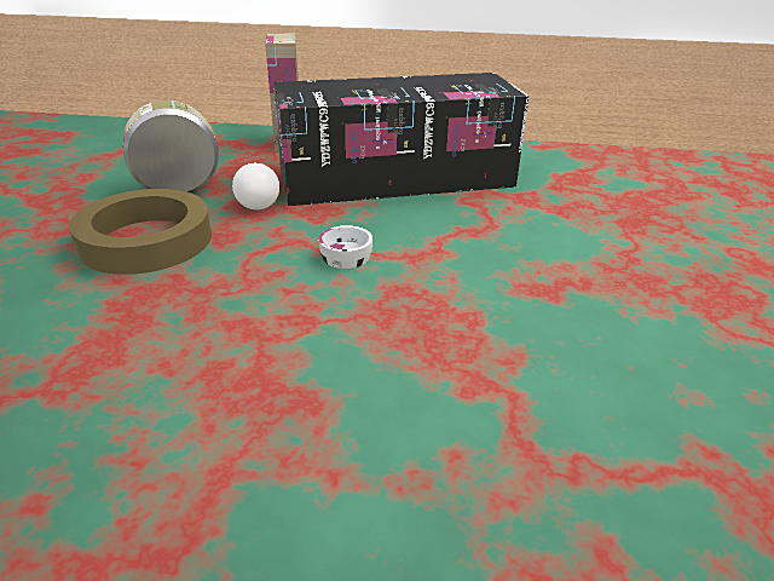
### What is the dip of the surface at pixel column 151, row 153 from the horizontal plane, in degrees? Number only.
90

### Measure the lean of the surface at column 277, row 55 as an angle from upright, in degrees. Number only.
0

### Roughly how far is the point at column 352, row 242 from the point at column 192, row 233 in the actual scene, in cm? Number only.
12.9

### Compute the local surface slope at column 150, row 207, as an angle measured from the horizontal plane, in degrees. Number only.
90

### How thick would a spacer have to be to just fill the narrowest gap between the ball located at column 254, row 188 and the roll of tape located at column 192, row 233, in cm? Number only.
3.2

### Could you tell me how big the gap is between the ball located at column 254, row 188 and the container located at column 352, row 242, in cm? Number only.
8.3

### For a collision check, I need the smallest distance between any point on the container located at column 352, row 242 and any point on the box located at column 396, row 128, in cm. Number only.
8.3

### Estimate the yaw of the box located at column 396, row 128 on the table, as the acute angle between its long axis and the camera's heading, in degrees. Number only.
77

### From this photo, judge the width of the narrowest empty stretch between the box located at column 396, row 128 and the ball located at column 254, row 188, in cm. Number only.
0.6

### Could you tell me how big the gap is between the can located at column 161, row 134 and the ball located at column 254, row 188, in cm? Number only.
3.6

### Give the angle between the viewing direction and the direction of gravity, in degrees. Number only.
56

